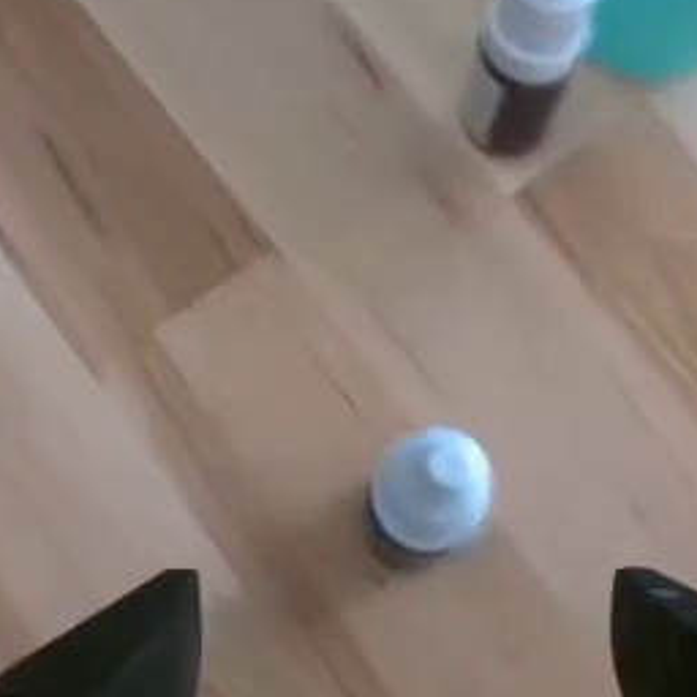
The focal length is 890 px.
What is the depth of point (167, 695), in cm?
8.9
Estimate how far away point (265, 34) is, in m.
0.19
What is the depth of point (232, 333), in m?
0.17
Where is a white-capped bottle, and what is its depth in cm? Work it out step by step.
Position in the image: (532, 42)
Edges: (481, 32), (572, 69)
Span in pixels = √((572 − 481)² + (69 − 32)²) = 98 px
Actual span ≈ 1.7 cm
Distance = focal length × actual span / span in pixels = 890 × 1.7 / 98 = 15.4 cm
